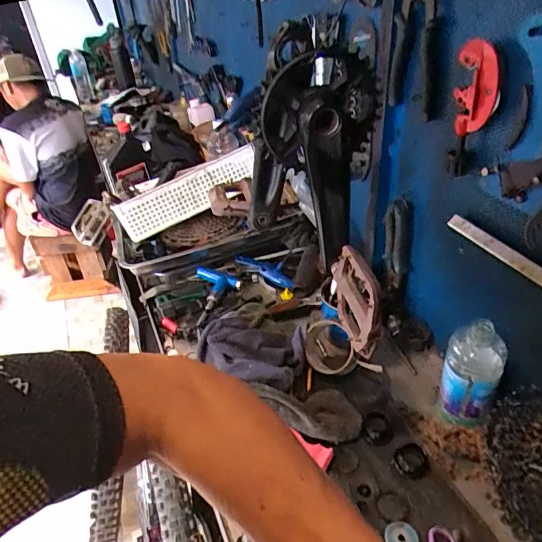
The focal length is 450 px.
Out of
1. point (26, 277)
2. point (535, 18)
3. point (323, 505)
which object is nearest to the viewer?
point (323, 505)

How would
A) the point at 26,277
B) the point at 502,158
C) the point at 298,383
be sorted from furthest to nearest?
the point at 26,277 → the point at 298,383 → the point at 502,158

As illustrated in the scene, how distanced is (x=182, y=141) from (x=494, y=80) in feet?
3.707

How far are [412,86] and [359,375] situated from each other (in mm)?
437

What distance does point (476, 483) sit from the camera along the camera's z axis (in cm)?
57.5

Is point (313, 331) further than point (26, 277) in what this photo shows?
No

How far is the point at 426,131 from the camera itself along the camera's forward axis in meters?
0.627

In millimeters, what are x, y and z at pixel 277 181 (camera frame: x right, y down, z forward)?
(7, -97, 490)

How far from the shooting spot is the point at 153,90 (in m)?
2.336

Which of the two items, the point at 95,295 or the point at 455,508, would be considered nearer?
the point at 455,508

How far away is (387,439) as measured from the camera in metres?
0.629

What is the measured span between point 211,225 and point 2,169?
1709 millimetres

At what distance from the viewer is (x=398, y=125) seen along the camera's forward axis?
68.8 cm

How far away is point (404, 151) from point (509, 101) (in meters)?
0.206

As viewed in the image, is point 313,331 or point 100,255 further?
point 100,255

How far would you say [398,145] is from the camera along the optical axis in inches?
27.63

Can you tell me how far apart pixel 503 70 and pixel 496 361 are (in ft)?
1.141

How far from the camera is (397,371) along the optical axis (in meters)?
0.726

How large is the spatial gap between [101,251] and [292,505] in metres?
2.093

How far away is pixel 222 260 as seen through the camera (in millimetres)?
960

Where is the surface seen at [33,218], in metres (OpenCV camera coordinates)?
(-1.079, -0.241, 2.048)

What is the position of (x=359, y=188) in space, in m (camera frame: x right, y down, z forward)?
(0.161, -0.151, 0.823)

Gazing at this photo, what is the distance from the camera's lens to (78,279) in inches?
93.35
